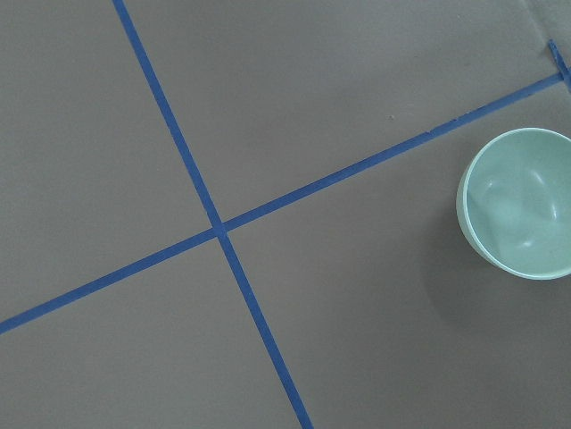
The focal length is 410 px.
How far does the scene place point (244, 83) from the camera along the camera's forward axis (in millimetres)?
423

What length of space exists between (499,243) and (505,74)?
0.593 ft

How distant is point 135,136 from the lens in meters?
0.411

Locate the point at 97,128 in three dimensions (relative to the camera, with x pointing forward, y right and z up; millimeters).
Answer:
(410, -186, 88)

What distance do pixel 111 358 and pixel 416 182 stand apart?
0.343 m

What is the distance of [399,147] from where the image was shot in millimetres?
426

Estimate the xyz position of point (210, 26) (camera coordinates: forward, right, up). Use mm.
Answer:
(427, -78, 196)

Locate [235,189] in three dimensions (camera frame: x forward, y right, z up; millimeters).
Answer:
(412, -50, 27)

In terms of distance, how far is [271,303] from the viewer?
0.403 meters

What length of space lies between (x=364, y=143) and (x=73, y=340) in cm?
34.0

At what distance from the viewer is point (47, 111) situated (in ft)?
1.340

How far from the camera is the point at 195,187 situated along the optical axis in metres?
0.410

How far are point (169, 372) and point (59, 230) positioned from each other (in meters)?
0.171

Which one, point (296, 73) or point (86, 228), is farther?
point (296, 73)

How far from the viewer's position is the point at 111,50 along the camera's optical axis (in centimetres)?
41.8

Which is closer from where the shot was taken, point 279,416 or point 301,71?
point 279,416

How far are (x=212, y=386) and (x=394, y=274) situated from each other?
0.206 meters

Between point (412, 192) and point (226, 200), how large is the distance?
18.8 cm

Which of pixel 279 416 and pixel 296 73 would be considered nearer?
pixel 279 416

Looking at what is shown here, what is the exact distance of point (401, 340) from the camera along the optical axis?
406mm

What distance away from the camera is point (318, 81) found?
1.405 ft
